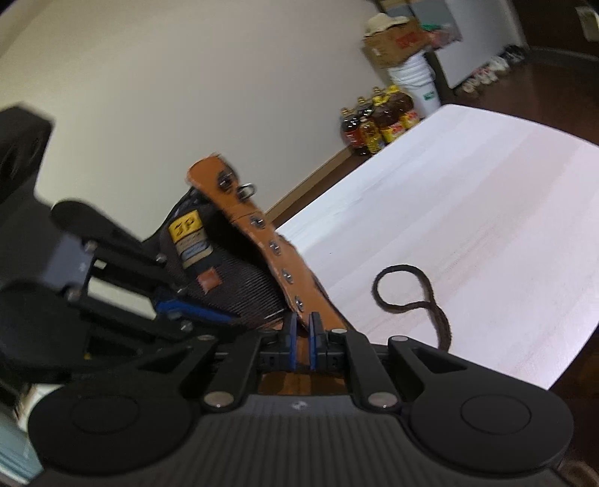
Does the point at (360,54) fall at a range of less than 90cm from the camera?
No.
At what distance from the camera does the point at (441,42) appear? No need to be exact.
129cm.
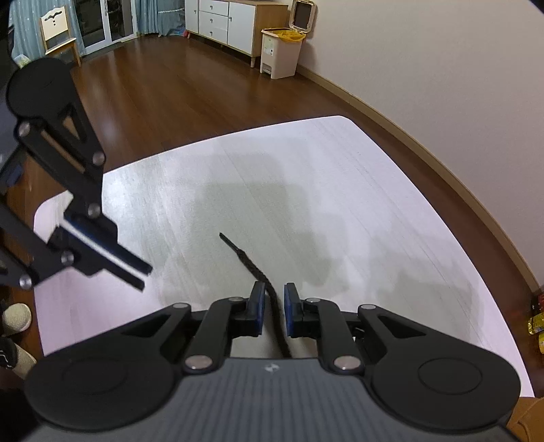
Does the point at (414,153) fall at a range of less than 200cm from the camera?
Yes.
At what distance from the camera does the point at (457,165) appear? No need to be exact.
119cm.
